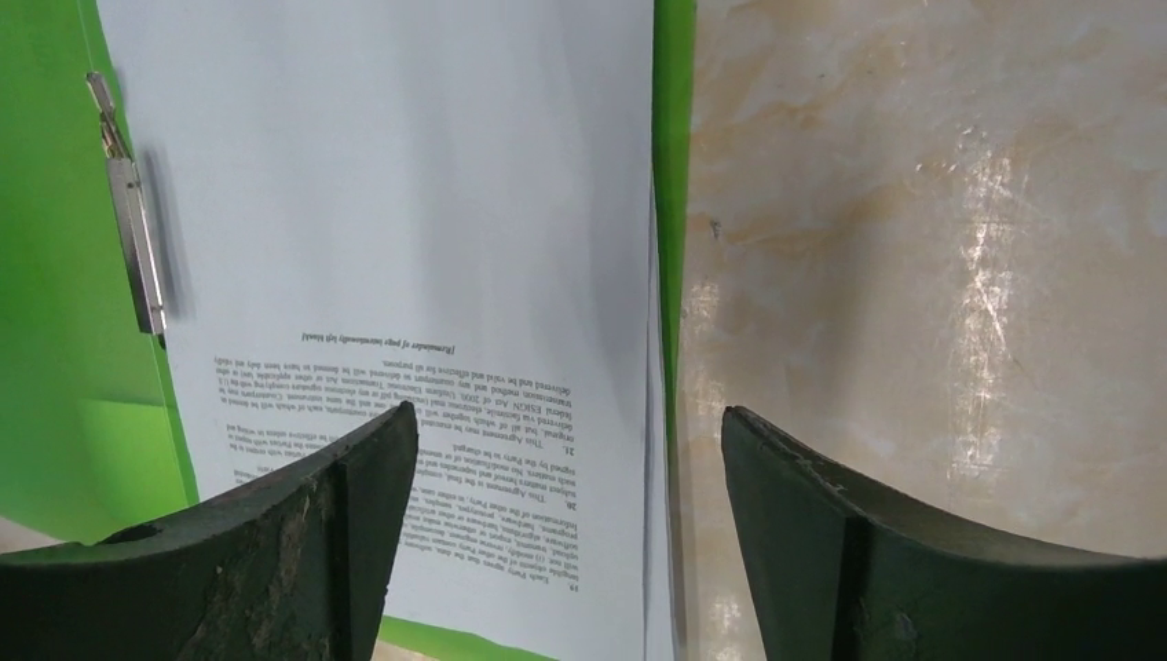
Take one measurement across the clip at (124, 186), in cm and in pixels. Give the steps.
Actual size: about 10.9 cm
Opposite edges: (102, 77), (156, 335)
Size in pixels = sqrt((156 - 102)^2 + (335 - 77)^2) = 264 px
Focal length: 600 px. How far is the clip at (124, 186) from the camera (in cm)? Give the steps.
Depth = focal length * actual size / size in pixels = 600 * 10.9 / 264 = 24.8 cm
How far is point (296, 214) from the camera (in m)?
0.23
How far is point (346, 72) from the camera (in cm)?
20.3
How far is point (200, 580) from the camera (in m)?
0.06
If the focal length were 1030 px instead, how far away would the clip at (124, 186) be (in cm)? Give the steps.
Depth = focal length * actual size / size in pixels = 1030 * 10.9 / 264 = 42.5 cm
